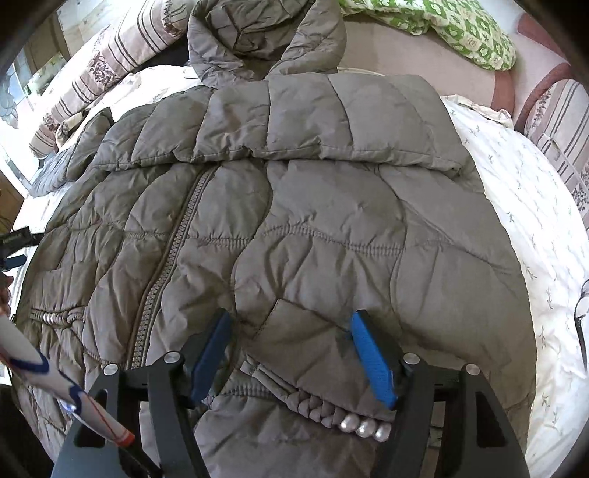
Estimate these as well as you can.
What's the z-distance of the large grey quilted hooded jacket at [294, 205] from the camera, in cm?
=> Somewhere near 15.8 centimetres.
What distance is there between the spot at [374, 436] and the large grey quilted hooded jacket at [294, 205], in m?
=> The distance is about 0.155 metres.
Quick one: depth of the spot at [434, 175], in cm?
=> Its depth is about 16.2 centimetres.
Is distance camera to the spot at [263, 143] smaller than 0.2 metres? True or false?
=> true
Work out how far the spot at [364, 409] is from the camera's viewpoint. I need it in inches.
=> 3.6 inches.
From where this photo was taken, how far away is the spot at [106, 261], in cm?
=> That's 14.3 centimetres.
